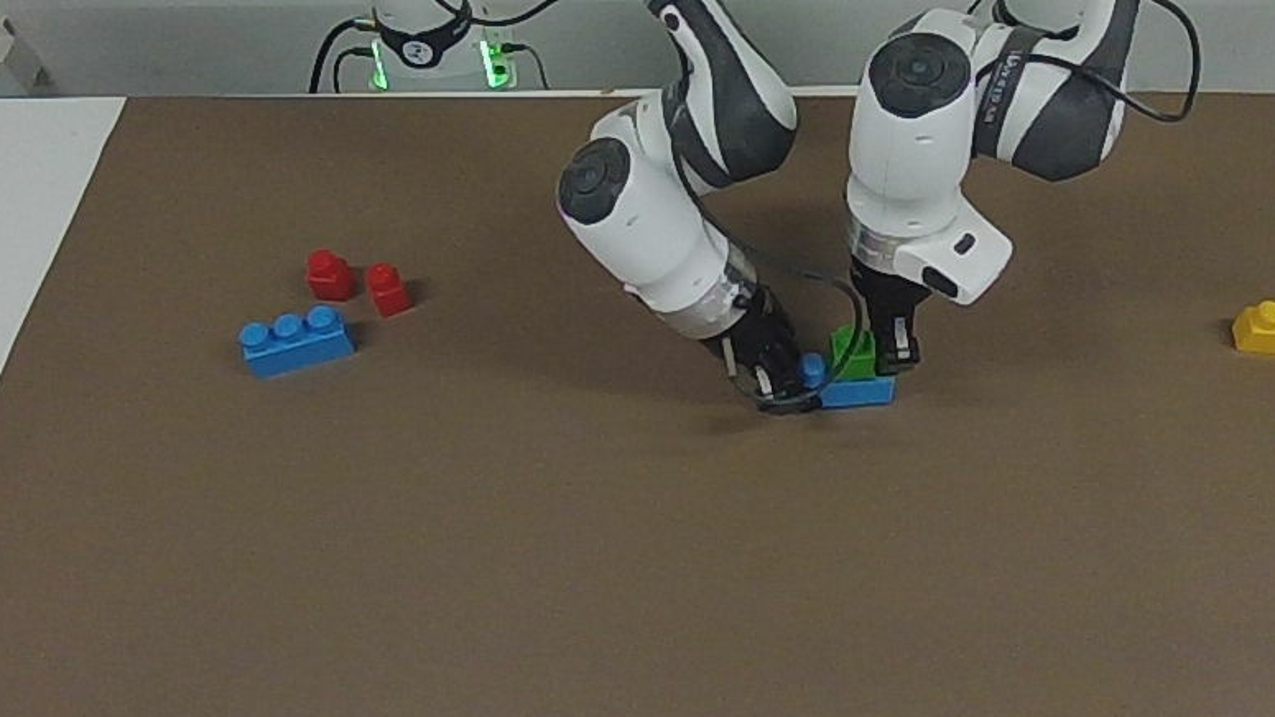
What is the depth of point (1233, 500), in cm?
93.9
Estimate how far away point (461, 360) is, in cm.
101.7
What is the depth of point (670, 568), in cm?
89.8
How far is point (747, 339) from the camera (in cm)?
87.2
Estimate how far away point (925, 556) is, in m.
0.905
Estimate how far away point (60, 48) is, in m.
1.920
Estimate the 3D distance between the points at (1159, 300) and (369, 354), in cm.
82.0
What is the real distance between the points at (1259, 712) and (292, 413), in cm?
90.2
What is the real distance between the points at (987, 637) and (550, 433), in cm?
43.9
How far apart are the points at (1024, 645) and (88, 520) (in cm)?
83.6
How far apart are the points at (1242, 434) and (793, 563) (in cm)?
45.7
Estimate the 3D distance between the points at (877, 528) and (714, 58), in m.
0.445
